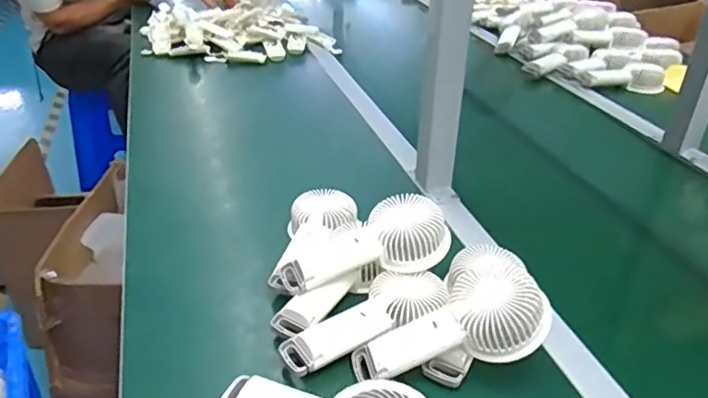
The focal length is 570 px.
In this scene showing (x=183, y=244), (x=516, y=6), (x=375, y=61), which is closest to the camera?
(x=183, y=244)

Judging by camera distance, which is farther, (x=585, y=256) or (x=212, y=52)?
(x=212, y=52)

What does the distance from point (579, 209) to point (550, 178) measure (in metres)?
0.08

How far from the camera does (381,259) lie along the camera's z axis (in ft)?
1.95

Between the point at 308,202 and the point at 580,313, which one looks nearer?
the point at 308,202

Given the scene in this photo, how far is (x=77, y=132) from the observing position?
71.02 inches

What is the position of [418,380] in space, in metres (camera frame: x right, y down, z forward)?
(0.059, 0.168, 0.529)

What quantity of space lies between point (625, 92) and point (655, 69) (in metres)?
0.07

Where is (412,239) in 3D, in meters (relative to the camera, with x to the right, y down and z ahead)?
(0.060, 0.041, 0.590)

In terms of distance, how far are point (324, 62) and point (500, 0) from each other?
1.935 ft

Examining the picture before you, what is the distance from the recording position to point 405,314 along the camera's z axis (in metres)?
0.56

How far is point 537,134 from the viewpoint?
116.9 centimetres

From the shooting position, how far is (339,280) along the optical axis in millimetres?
602

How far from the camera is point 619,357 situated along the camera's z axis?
102.4 centimetres

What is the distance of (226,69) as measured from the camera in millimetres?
1228

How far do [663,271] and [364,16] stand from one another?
68.98 inches

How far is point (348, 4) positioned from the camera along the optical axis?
2.43 m

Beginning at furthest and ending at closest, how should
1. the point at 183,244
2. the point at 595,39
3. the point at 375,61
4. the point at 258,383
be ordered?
the point at 375,61, the point at 595,39, the point at 183,244, the point at 258,383

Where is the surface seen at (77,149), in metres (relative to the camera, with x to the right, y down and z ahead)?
(-0.872, -0.156, 1.810)

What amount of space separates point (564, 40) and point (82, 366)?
1147mm

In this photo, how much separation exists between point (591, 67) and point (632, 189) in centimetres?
29.4

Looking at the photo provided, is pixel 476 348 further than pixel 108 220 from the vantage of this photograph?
No

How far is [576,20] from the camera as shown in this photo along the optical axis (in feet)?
4.17
